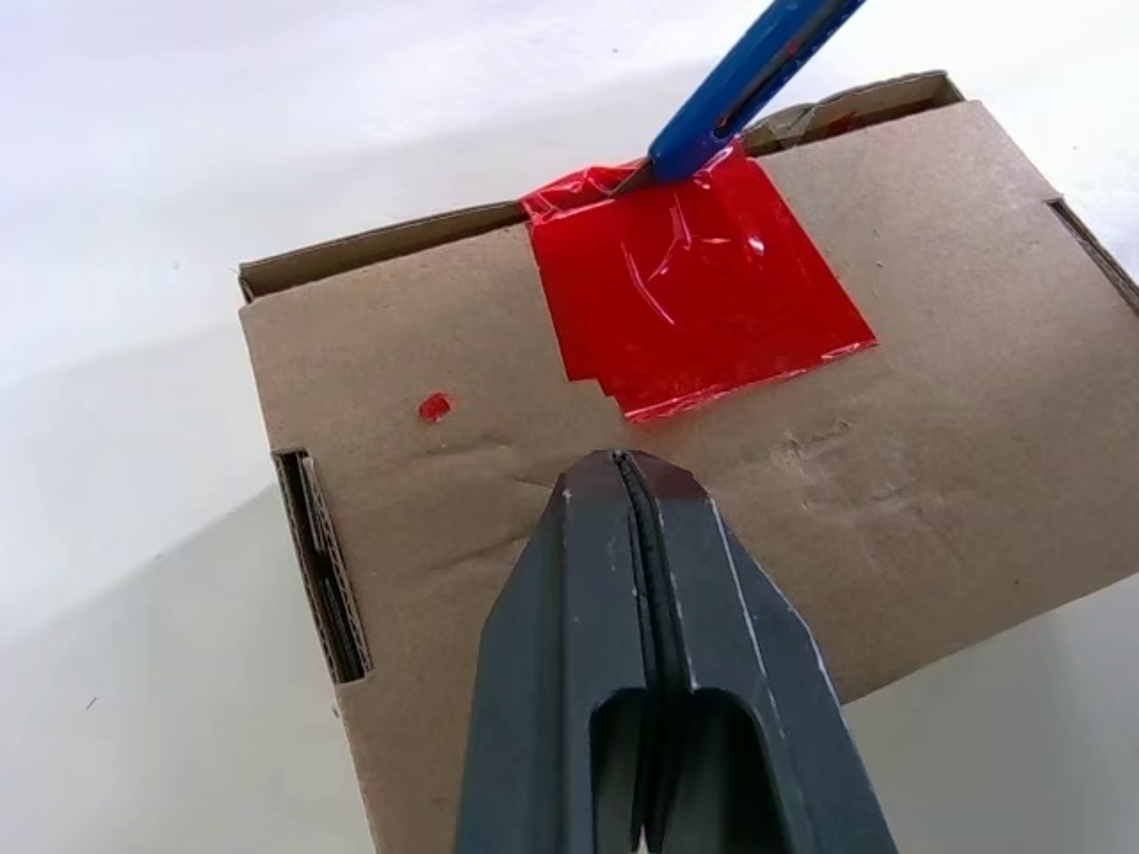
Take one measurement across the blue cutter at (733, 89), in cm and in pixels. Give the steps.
True span ≈ 1.0 cm
Edge pixels: (714, 70), (757, 112)
Span in the image = √((757 − 714)² + (112 − 70)²) = 60 px
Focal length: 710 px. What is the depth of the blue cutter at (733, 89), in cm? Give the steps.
Depth = focal length × true span ÷ span in the image = 710 × 1.0 ÷ 60 = 11.8 cm
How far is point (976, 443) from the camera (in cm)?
11.0
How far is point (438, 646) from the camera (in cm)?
9.3
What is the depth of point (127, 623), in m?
0.15
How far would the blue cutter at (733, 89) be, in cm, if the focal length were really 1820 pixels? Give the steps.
Depth = focal length × true span ÷ span in the image = 1820 × 1.0 ÷ 60 = 30.3 cm
